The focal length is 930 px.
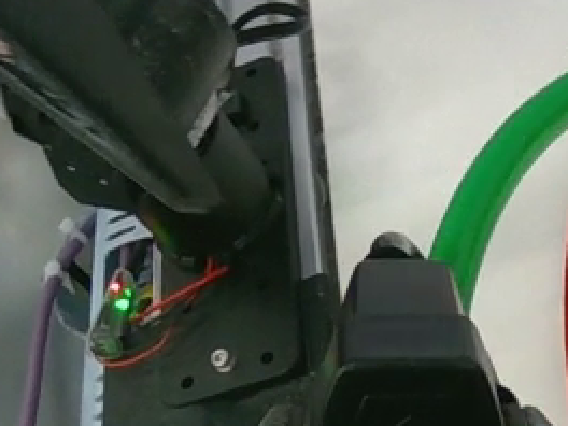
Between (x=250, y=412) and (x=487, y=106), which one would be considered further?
(x=487, y=106)

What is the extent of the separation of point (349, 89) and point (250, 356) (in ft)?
0.524

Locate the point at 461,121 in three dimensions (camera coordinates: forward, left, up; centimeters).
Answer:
(44.9, -8.7, 4.4)

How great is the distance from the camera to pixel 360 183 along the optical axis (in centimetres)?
45.7

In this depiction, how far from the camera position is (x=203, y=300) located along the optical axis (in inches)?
17.49

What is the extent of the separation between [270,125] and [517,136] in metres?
0.281

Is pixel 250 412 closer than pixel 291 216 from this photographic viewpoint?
Yes

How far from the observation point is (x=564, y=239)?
1.261ft

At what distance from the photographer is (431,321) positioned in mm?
126

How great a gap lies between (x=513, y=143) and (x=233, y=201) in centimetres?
22.7

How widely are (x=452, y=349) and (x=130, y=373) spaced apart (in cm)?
34.6

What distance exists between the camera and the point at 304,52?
20.83 inches

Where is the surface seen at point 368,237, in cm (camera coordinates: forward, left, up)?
(43.4, -4.1, -1.2)

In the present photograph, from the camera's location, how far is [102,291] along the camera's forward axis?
1.604 feet

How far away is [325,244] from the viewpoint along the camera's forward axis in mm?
446

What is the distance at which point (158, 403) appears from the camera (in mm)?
427

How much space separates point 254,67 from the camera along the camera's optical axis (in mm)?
524

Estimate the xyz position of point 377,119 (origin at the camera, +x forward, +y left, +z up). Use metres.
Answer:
(0.474, -0.049, 0.046)

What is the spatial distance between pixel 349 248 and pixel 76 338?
148 millimetres

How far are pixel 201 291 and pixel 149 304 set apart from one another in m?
0.028
